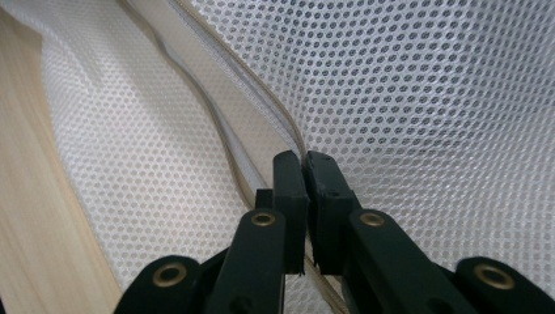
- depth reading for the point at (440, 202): 13.0 cm
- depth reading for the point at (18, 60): 19.0 cm
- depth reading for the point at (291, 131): 13.0 cm
